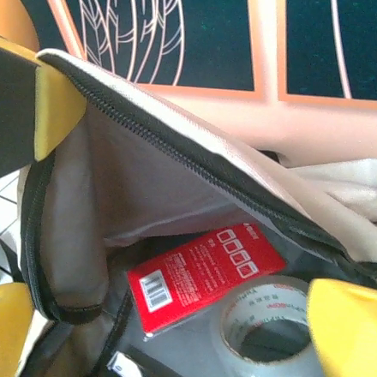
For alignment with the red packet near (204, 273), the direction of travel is right.
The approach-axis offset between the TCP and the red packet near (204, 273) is 21.5 cm.
